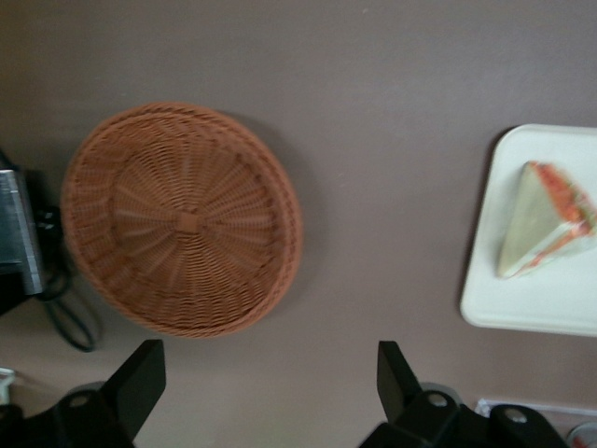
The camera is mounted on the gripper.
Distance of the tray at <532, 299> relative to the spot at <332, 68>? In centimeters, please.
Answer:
Roughly 39.8 cm.
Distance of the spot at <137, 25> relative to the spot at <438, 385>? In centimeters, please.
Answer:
Roughly 62.9 cm.
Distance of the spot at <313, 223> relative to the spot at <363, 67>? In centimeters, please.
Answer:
Roughly 19.6 cm.
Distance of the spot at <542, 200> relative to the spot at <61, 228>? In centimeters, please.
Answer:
Roughly 60.4 cm.
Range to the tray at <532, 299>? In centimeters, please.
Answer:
Estimated at 48.4 cm.
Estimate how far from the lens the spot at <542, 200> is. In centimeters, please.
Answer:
I'd say 40.4 cm.
